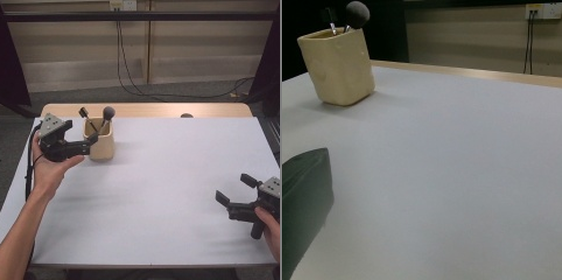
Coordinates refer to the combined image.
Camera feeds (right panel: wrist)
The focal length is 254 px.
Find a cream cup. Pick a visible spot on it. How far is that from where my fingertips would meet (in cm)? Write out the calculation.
Where the fingertips would meet: pixel (451, 154), depth ≈ 11.2 cm
Cream cup: pixel (338, 65), depth ≈ 37.8 cm
Forward = object depth − fingertip depth = 37.8 − 11.2 = 26.6 cm
Right of the fingertips ≈ -14.7 cm
Down from the fingertips ≈ -11.6 cm
Distance = √(forward² + right² + down²) = √(26.6² + (-14.7)² + (-11.6)²) = 32.5 cm
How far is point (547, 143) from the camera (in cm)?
27.1
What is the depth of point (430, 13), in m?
1.543
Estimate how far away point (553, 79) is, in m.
0.459
